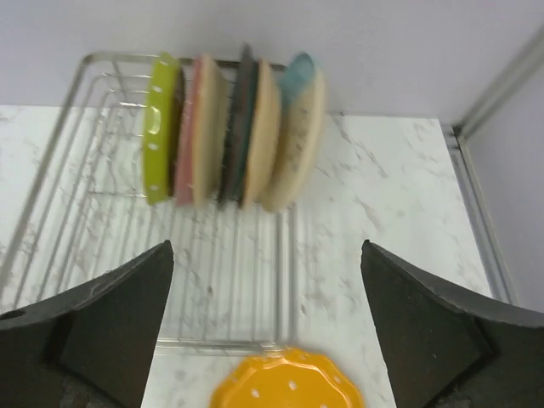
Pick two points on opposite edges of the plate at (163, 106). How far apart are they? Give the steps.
True size ≈ 17.9 cm
Opposite edges: (152, 204), (168, 55)
Size in the image = √((168 - 152)² + (204 - 55)²) = 150 px
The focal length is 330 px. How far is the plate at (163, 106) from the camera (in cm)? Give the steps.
Depth = focal length × true size / size in the image = 330 × 17.9 / 150 = 39.4 cm
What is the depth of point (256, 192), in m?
0.393
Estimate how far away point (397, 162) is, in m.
0.557
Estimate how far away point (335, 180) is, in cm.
53.5
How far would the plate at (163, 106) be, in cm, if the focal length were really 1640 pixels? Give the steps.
Depth = focal length × true size / size in the image = 1640 × 17.9 / 150 = 195.7 cm
